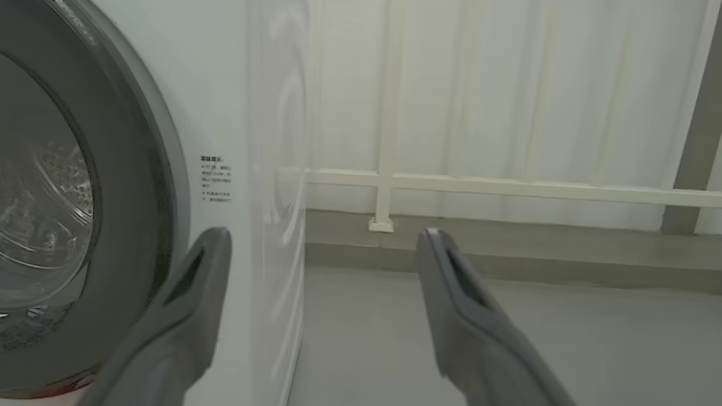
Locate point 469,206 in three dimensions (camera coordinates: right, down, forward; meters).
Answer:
(0.318, 0.008, 1.468)

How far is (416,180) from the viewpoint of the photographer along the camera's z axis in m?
1.319

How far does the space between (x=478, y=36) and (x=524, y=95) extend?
0.205 metres

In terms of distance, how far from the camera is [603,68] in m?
1.263

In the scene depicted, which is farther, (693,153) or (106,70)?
(693,153)

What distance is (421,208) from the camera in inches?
58.51

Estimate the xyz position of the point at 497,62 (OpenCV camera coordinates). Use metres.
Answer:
(0.356, -0.372, 1.268)

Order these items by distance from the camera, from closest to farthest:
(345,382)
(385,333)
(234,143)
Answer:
(234,143)
(345,382)
(385,333)

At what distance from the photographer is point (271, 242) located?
0.565 metres

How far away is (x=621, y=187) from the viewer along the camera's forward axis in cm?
134.5

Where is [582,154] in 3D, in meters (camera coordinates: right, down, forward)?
(0.595, -0.137, 1.353)

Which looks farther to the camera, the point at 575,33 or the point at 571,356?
the point at 575,33

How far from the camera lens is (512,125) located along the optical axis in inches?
52.40

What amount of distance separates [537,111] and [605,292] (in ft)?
1.618

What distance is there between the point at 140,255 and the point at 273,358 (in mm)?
279

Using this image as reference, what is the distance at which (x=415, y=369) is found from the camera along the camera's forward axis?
3.113ft

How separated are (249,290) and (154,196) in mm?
143

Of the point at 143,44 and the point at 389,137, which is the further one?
the point at 389,137

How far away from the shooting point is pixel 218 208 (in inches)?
17.41

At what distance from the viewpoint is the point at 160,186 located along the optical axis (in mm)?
394

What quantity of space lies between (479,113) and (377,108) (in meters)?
0.278

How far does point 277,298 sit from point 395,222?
2.683 ft

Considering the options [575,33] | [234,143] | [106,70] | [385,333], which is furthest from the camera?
[575,33]
